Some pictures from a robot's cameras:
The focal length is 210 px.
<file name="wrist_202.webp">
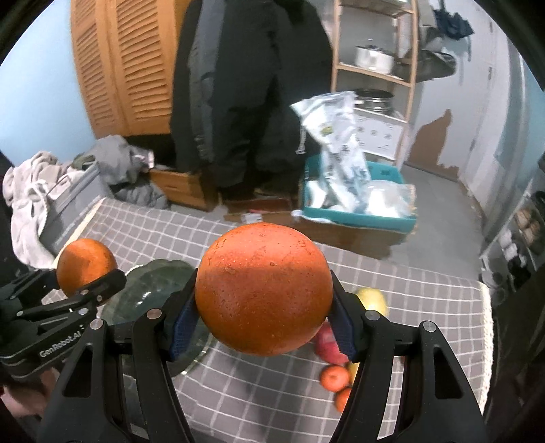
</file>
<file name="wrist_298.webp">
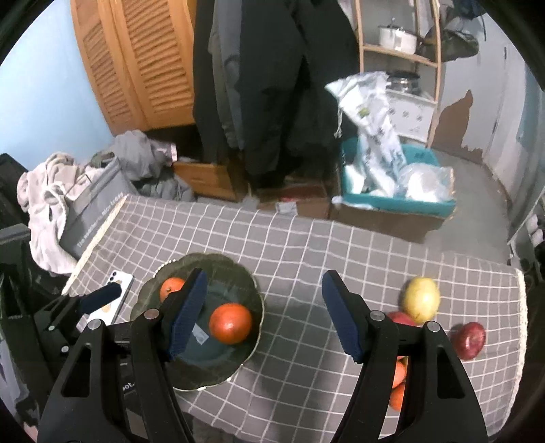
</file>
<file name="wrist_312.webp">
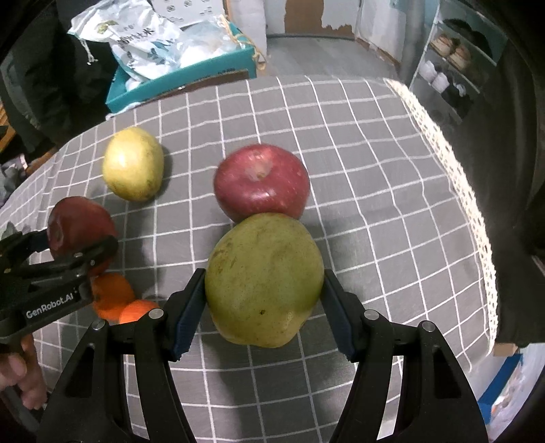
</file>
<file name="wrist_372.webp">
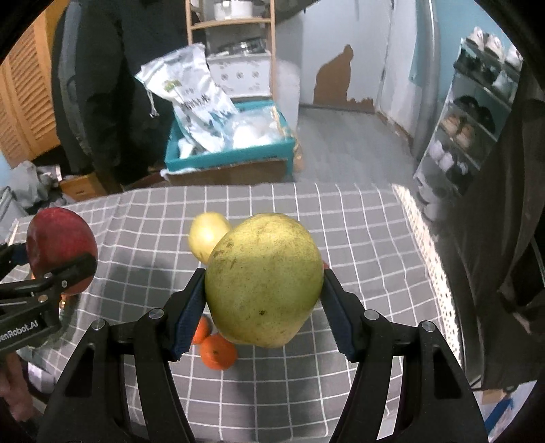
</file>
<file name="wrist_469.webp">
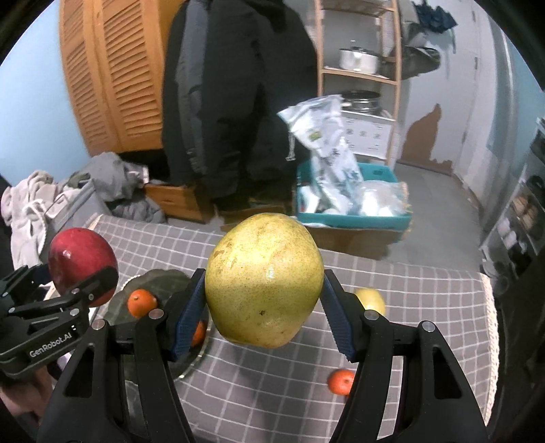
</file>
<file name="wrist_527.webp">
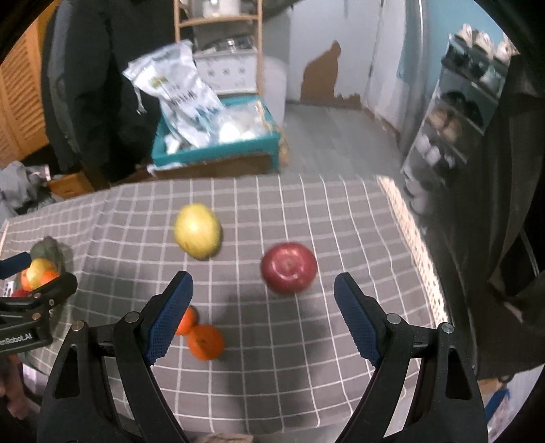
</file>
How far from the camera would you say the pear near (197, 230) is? about 27.6cm
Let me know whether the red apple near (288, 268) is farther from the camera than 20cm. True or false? true
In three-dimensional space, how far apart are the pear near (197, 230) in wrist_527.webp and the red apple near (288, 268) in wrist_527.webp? about 13.1cm
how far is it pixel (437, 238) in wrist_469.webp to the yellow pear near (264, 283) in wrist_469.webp about 122.9cm
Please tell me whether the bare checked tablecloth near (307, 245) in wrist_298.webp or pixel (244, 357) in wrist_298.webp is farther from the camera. the bare checked tablecloth near (307, 245) in wrist_298.webp
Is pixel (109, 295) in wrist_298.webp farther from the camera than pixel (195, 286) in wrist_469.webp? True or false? true
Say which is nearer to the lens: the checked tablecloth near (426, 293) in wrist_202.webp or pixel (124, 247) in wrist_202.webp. the checked tablecloth near (426, 293) in wrist_202.webp
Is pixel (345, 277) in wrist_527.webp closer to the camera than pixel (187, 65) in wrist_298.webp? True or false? true
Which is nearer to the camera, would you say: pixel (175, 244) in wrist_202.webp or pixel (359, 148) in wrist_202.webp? pixel (175, 244) in wrist_202.webp
